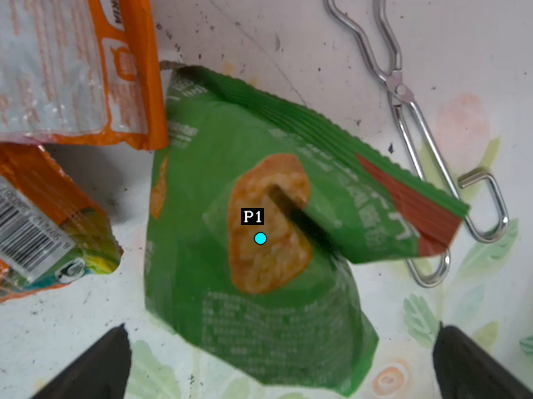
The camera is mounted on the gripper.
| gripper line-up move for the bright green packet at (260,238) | 0 cm to the left, then 4 cm up |
